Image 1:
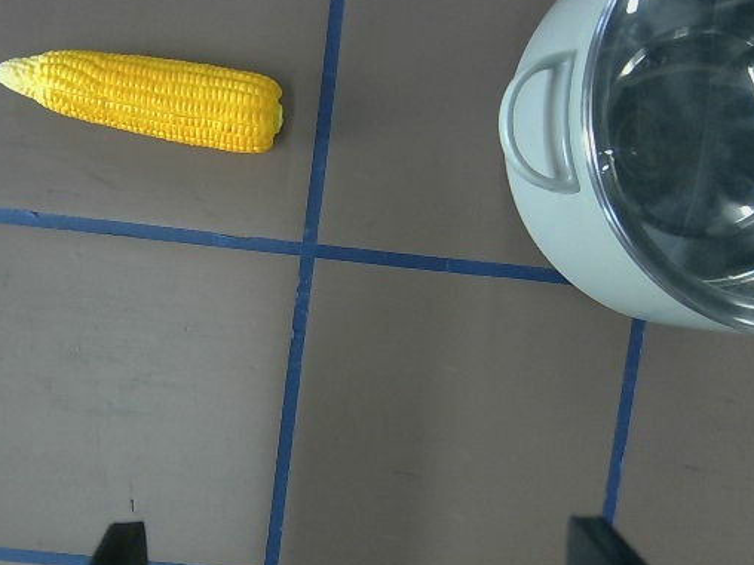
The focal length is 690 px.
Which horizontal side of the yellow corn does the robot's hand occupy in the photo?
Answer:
right
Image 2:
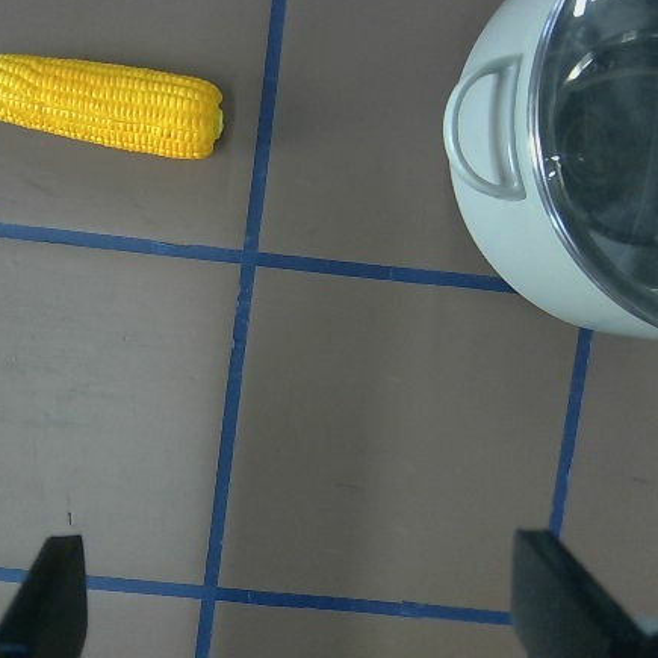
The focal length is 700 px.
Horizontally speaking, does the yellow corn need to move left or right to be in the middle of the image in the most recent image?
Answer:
right
